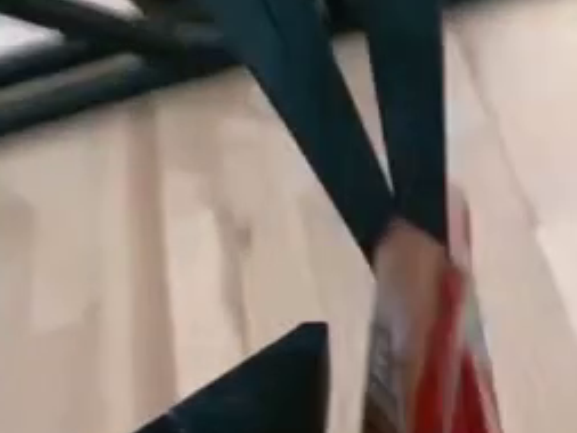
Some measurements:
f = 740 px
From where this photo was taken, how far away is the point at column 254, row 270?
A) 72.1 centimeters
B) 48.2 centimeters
B)
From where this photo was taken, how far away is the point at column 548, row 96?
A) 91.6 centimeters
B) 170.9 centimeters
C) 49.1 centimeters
C)
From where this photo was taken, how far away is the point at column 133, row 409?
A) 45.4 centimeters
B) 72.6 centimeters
A)
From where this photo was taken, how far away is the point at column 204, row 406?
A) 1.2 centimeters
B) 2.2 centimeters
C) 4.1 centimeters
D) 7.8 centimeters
D)
